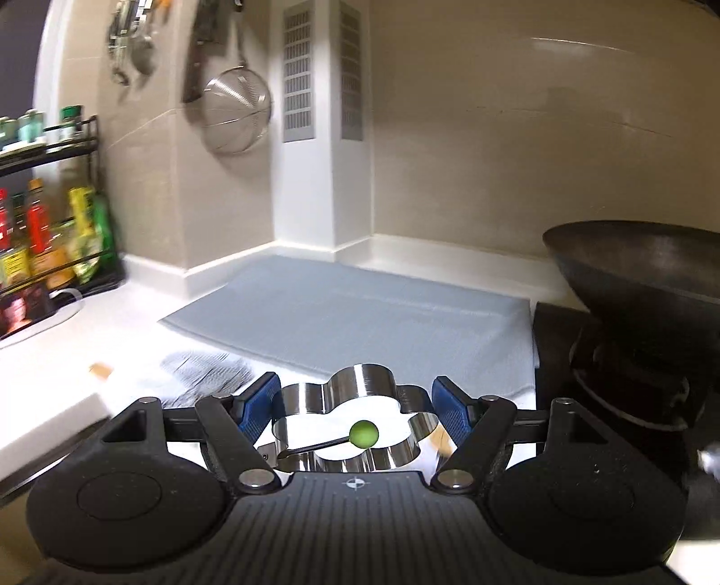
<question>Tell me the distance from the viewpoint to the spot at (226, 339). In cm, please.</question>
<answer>39.5 cm.</answer>
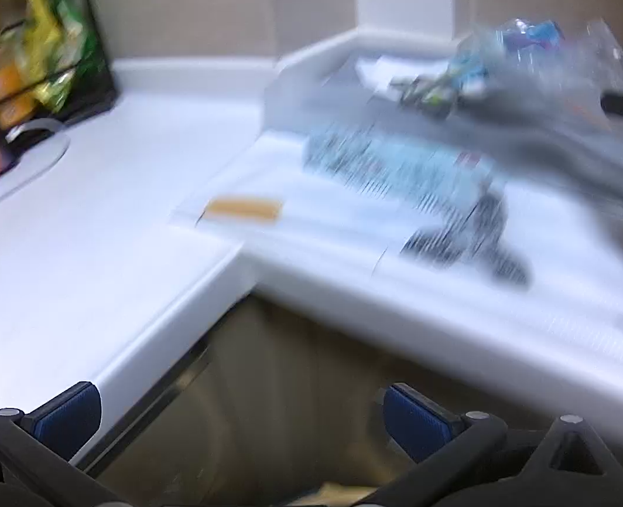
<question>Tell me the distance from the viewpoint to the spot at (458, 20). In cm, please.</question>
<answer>54.6 cm.</answer>
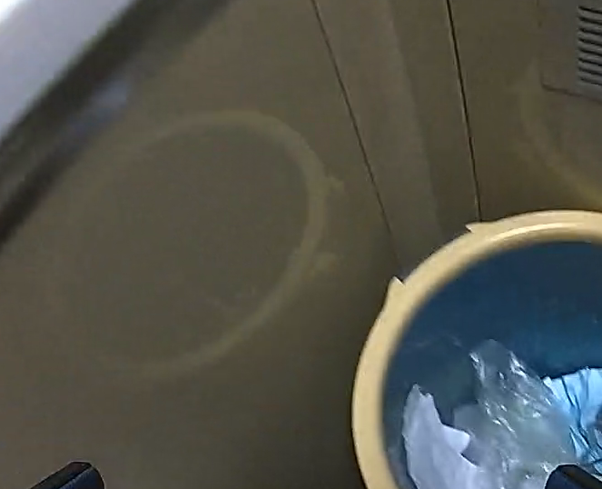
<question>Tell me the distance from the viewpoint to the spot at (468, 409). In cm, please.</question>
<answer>57.3 cm.</answer>
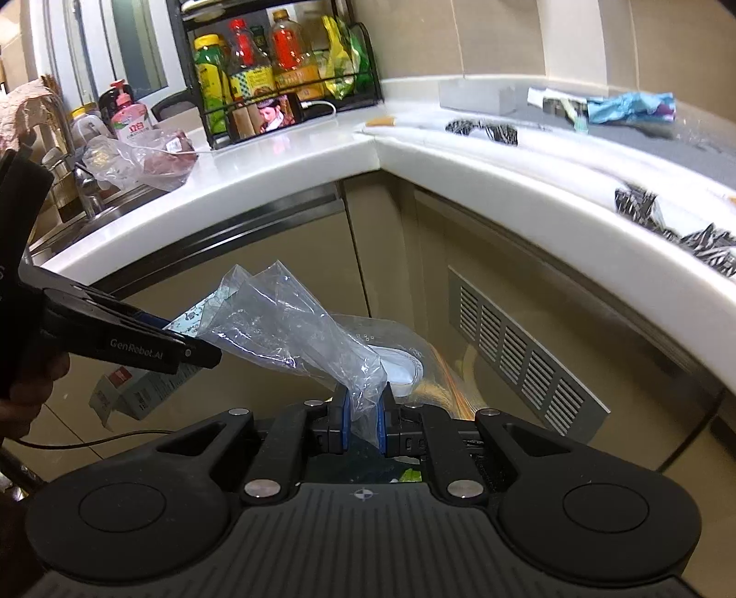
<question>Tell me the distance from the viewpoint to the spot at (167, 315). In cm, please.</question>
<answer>37.3 cm.</answer>
